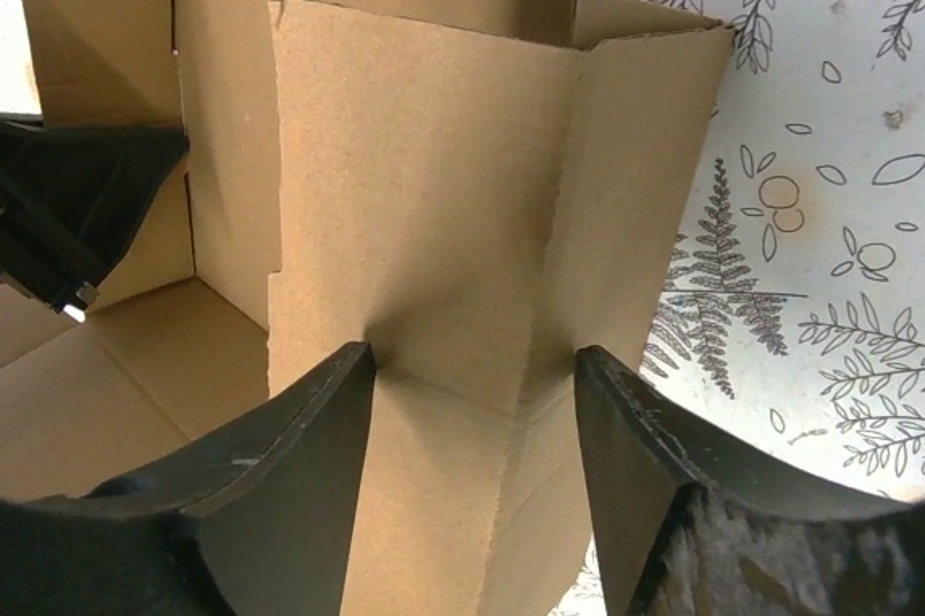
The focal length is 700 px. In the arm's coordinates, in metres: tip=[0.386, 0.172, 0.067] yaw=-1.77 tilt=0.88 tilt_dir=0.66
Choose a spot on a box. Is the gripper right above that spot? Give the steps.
Box: pixel (431, 155)
Spot straight below the gripper: (472, 361)
Offset right in the picture ≈ -0.001 m
Offset up in the picture ≈ 0.045 m
Picture right, in the arm's axes = (cos(yaw), sin(yaw)) = (cos(-1.77), sin(-1.77)) = (-0.198, -0.980)
Picture up, in the arm's axes = (-sin(yaw), cos(yaw)) = (0.980, -0.198)
Move = offset right * picture right + offset up * picture up = -0.001 * (-0.198, -0.980) + 0.045 * (0.980, -0.198) = (0.044, -0.008) m
Goal = tip + move = (0.386, 0.172) + (0.044, -0.008) = (0.430, 0.164) m
Distance to move = sqrt(0.044^2 + (-0.008)^2) = 0.045 m
Lined up (within 0.02 m)? 0.045 >= 0.02, so no
